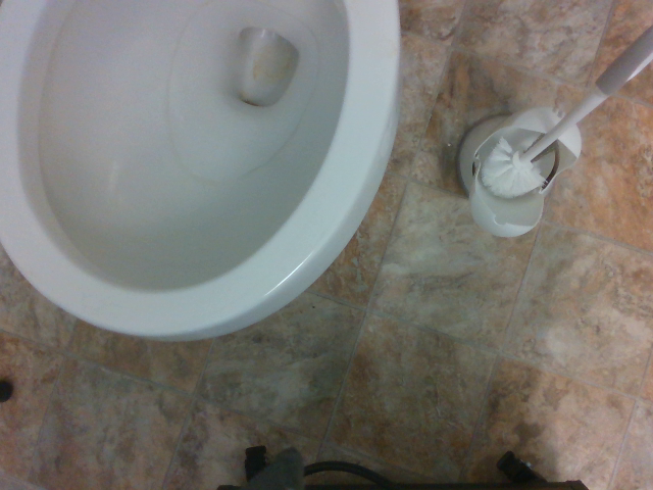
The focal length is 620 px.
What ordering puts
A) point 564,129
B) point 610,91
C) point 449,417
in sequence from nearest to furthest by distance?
point 610,91 < point 564,129 < point 449,417

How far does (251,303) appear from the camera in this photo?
1.661ft

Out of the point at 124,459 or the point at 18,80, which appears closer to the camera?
the point at 18,80

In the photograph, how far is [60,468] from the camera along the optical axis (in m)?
0.909

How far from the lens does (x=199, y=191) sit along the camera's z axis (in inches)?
27.43

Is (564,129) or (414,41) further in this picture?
(414,41)

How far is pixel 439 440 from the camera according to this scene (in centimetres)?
88.0

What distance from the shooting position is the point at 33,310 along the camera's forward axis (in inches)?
36.11

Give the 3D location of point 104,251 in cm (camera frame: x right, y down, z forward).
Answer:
(-20.9, 1.2, 58.2)

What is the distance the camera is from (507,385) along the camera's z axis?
87.9 cm

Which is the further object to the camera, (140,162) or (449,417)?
(449,417)

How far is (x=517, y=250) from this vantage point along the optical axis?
0.888 metres

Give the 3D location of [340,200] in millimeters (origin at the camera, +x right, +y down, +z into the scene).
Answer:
(10, -32, 517)

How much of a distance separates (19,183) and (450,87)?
0.596 m

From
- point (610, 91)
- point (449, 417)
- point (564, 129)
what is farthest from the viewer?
point (449, 417)

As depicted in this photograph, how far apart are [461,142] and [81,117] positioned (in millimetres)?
519

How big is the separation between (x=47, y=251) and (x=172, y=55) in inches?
11.12

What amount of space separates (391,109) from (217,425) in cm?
57.2

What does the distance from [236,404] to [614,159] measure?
0.644 metres

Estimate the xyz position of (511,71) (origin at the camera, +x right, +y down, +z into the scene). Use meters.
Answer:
(0.265, -0.241, 0.897)

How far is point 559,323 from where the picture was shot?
2.886ft

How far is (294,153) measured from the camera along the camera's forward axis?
0.676m

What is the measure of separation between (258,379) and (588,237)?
51.2cm
